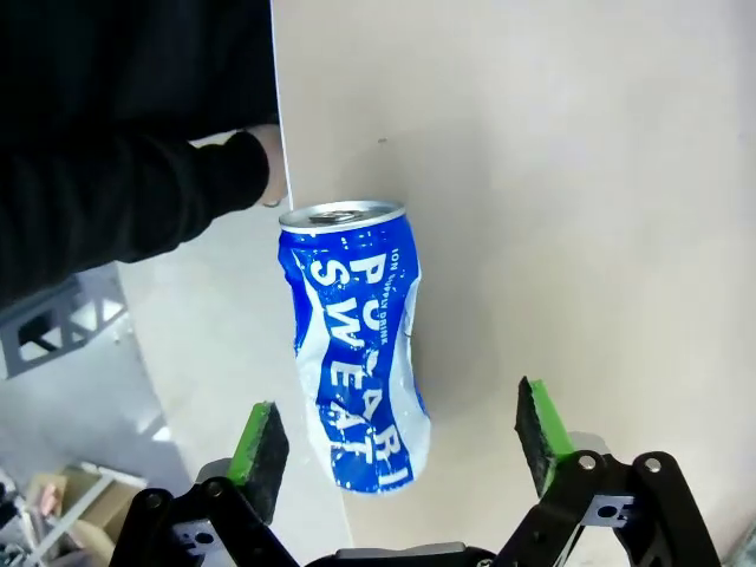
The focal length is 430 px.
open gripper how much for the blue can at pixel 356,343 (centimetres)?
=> 4.8 centimetres.
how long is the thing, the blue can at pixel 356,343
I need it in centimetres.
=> 13.2 centimetres.
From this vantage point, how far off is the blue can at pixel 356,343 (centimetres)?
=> 16.6 centimetres.
